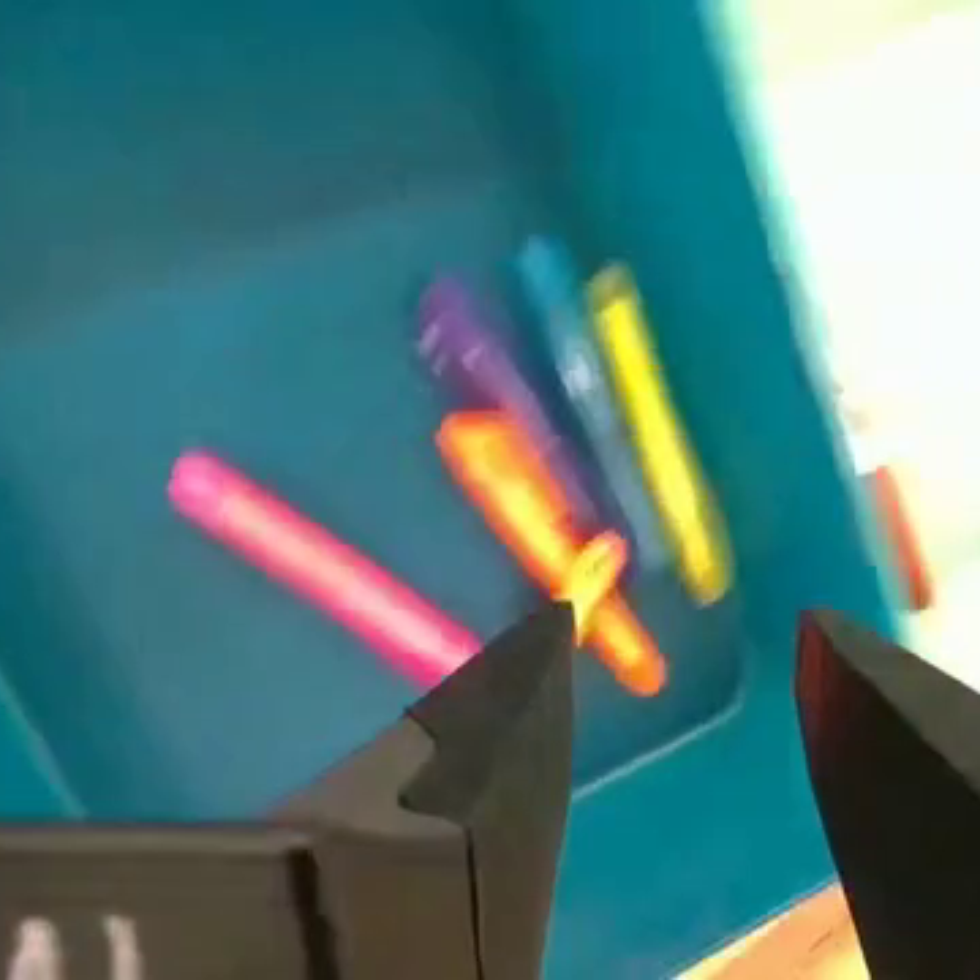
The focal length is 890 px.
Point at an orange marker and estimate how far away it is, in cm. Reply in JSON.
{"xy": [491, 458], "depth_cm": 20.6}
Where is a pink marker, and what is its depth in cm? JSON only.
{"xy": [426, 643], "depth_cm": 20.8}
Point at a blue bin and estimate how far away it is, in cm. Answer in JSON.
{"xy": [110, 208], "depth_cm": 18.4}
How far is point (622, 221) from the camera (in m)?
0.207
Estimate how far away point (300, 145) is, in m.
0.194
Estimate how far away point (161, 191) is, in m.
0.187
